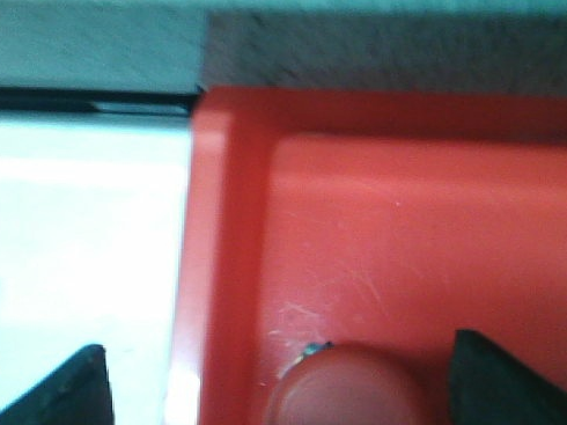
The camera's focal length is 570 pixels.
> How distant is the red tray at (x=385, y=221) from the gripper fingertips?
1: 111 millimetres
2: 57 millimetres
1
